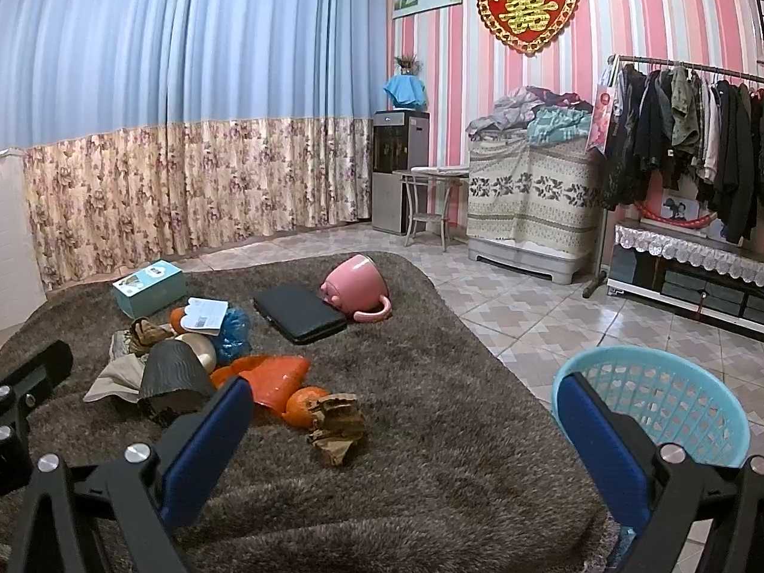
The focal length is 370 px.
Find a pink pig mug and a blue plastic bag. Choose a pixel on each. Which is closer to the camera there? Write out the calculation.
Pink pig mug: pixel (353, 288), depth ≈ 49.5 cm
Blue plastic bag: pixel (230, 343), depth ≈ 38.9 cm
Compare the depths: 38.9 < 49.5
Answer: blue plastic bag
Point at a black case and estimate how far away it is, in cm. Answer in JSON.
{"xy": [303, 318], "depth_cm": 47.4}
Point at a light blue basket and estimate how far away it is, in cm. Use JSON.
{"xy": [680, 405], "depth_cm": 36.8}
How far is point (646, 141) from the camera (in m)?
1.45
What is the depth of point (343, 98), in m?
2.87
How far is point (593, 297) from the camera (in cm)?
184.7
